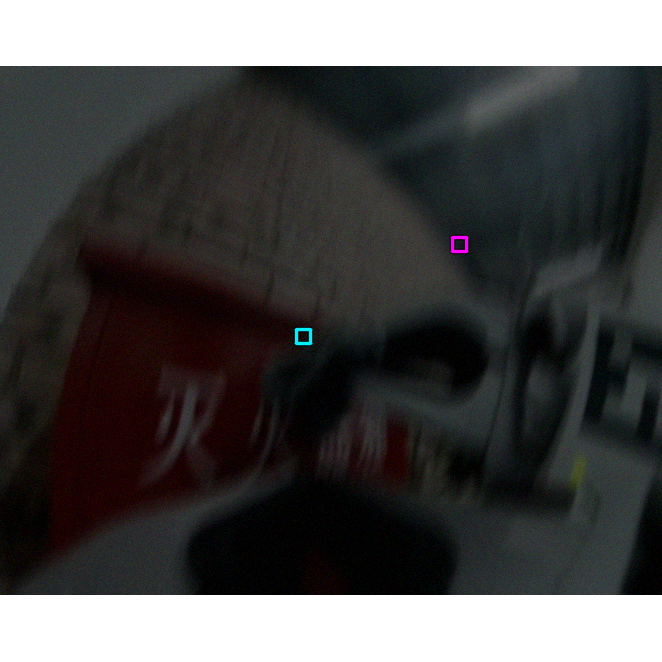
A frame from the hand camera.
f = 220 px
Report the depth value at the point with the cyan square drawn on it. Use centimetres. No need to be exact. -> Roughly 19 centimetres.
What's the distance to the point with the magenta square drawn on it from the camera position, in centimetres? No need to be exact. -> Roughly 273 centimetres.
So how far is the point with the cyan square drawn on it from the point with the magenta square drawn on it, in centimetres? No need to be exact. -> Roughly 328 centimetres.
